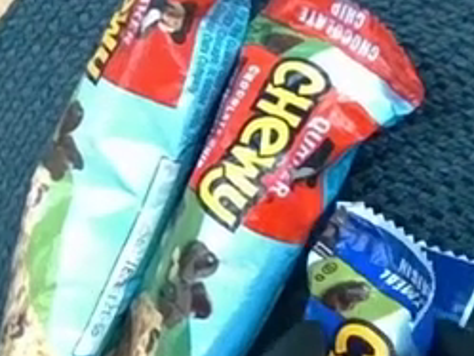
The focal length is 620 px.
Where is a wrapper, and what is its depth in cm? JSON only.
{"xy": [107, 179], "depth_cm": 12.7}
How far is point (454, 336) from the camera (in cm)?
9.7
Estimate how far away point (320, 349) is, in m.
0.093
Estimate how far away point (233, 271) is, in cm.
12.0
